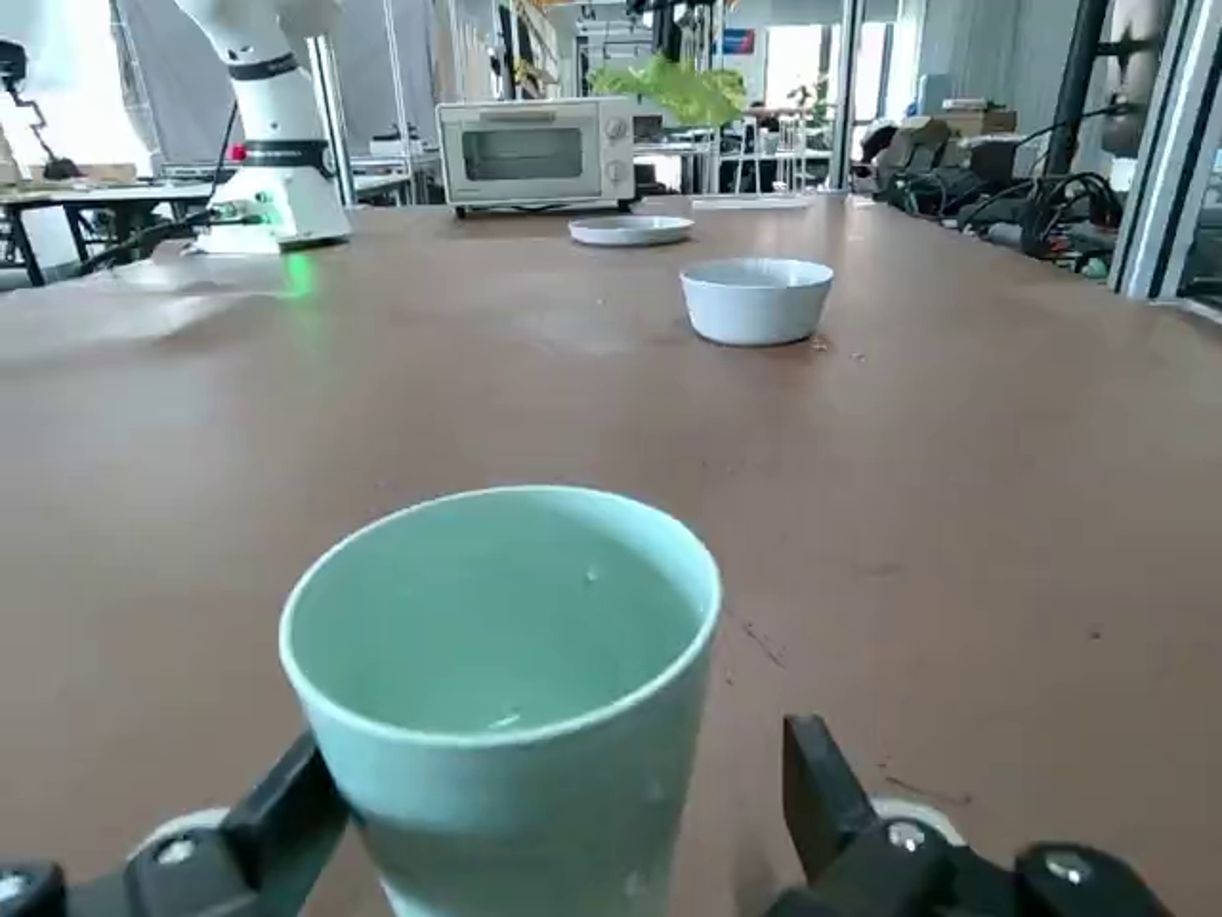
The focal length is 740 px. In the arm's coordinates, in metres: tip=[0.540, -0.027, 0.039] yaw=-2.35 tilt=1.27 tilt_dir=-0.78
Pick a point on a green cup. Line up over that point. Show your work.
Green cup: at (499, 679)
Spot straight below the gripper: (581, 858)
Gap right in the image ≈ -0.017 m
Gap up in the image ≈ 0.010 m
Image right, in the arm's axes = (cos(yaw), sin(yaw)) = (cos(-2.35), sin(-2.35)) = (-0.703, -0.711)
Image up, in the arm's axes = (-sin(yaw), cos(yaw)) = (0.711, -0.703)
Move = gap right × image right + gap up × image up = -0.017 × (-0.703, -0.711) + 0.010 × (0.711, -0.703) = (0.019, 0.005) m
Goal = tip + move = (0.540, -0.027) + (0.019, 0.005) = (0.559, -0.022) m
Distance to move = √(0.019² + 0.005²) = 0.01965 m
Lined up already (within 0.02 m)? 0.01965 < 0.02, so yes
